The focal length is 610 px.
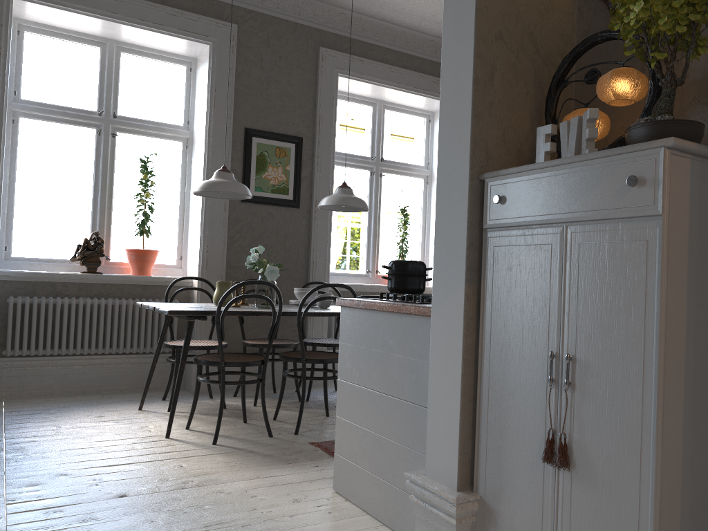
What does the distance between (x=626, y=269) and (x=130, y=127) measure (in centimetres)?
446

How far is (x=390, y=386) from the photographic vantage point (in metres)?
2.36

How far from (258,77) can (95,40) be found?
127 cm

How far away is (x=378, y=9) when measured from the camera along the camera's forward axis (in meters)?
5.33

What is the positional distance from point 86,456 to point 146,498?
28.7 inches

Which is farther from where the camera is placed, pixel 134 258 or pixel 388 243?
pixel 388 243

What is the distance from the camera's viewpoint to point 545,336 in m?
1.70

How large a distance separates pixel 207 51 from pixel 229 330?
2257 mm

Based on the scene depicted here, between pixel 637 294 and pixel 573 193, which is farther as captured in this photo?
pixel 573 193

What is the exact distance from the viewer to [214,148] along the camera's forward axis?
488cm

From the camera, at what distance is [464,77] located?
6.52ft

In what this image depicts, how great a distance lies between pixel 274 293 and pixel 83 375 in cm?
177

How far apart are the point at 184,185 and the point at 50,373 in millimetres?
1791

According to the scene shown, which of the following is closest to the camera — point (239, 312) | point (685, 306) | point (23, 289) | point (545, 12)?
point (685, 306)

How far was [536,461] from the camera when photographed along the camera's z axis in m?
1.70

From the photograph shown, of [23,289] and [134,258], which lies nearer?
[23,289]

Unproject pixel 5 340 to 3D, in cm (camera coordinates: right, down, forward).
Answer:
(-266, 53, 434)

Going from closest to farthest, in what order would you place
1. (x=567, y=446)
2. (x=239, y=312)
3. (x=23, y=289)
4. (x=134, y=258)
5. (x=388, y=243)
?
(x=567, y=446)
(x=239, y=312)
(x=23, y=289)
(x=134, y=258)
(x=388, y=243)

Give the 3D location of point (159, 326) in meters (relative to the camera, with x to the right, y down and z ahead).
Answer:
(-1.76, 0.49, 4.86)

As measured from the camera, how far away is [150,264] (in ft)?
15.8

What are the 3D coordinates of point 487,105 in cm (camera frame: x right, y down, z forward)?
(35, -52, 197)

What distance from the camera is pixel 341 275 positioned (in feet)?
19.6

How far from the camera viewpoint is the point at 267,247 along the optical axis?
515 centimetres
